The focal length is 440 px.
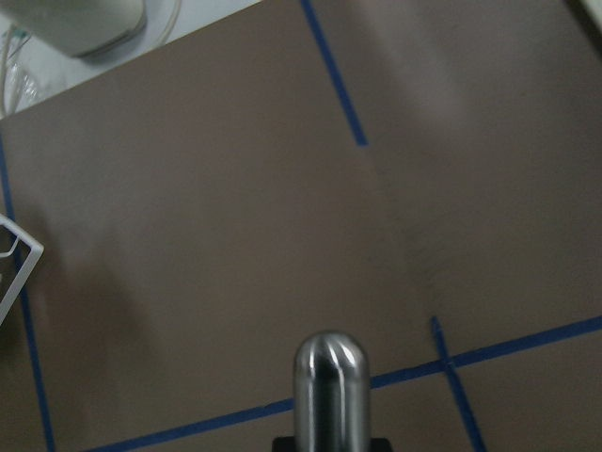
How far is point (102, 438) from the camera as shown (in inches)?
16.84

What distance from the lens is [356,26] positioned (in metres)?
0.448

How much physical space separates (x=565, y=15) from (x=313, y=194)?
0.285m

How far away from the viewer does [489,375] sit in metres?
0.362

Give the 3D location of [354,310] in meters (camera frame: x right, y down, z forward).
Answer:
(0.047, 0.074, 0.395)

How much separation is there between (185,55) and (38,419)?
1.366 ft

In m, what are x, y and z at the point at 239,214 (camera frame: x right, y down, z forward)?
(-0.062, -0.014, 0.438)

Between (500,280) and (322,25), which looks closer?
(500,280)

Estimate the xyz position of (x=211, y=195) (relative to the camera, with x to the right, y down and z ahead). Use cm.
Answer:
(-9.3, -3.4, 44.9)

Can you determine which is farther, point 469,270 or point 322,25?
point 322,25

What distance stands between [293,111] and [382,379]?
0.270m

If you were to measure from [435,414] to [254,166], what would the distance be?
282 mm

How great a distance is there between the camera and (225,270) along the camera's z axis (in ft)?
1.410

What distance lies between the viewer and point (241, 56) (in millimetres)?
471

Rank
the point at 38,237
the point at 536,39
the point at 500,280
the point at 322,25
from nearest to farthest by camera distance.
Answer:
the point at 500,280 < the point at 536,39 < the point at 322,25 < the point at 38,237

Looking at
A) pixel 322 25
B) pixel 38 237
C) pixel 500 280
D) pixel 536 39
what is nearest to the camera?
pixel 500 280

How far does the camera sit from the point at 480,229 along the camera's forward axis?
15.12 inches

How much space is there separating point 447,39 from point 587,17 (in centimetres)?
12.4

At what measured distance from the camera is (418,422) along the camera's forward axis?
0.367 meters

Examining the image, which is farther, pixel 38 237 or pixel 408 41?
pixel 38 237

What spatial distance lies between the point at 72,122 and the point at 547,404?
552 mm

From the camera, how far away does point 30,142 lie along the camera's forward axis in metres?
0.512

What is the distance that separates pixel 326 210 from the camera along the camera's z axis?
0.419m
